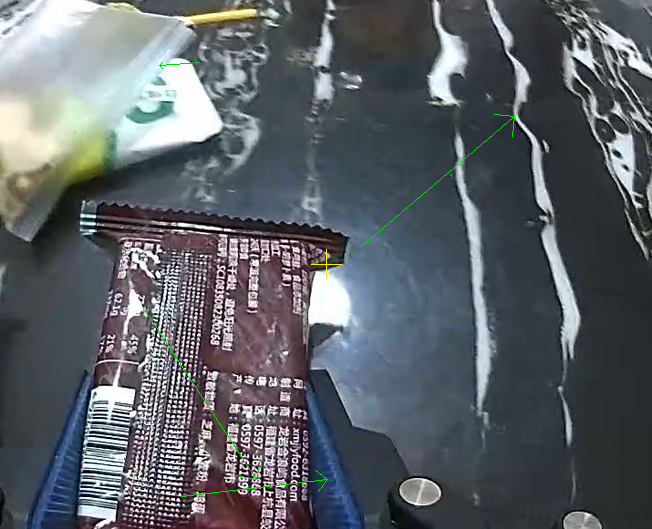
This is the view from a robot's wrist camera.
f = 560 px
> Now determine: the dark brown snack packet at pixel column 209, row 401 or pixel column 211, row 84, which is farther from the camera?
pixel column 211, row 84
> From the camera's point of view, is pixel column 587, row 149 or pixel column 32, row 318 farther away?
pixel column 587, row 149
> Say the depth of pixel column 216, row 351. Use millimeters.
109 millimeters
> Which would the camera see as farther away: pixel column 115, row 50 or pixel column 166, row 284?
pixel column 115, row 50
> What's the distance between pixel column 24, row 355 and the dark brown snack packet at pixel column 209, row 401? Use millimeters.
82 millimeters
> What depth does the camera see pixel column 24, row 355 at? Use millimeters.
150 millimeters
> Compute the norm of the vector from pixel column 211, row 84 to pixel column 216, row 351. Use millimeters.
144 millimeters
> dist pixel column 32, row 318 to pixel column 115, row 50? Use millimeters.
92 millimeters
